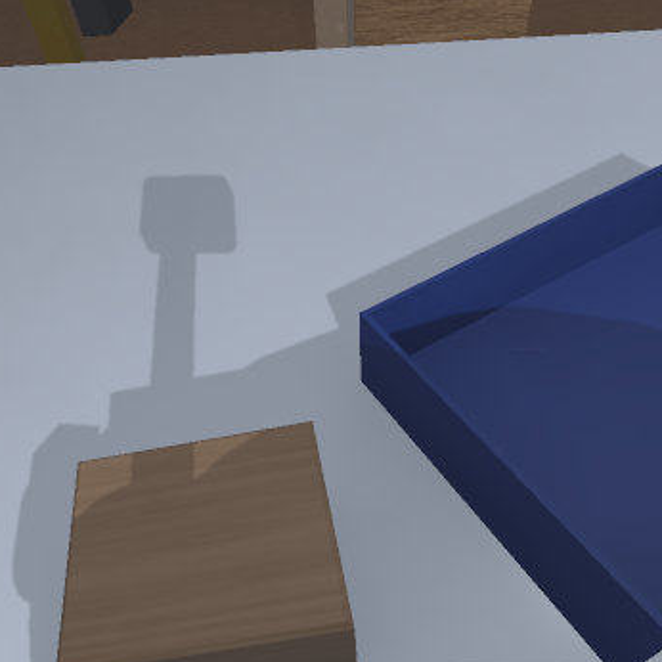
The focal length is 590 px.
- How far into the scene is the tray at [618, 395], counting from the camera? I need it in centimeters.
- It's roughly 21 cm from the lens.
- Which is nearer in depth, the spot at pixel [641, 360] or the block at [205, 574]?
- Should be the block at [205, 574].
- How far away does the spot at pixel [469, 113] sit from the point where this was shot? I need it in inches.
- Somewhere near 14 in.
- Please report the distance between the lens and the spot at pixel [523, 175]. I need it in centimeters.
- I'd estimate 31 cm.
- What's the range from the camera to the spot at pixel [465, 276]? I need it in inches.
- Estimated at 9 in.
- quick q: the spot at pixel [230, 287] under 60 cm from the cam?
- Yes
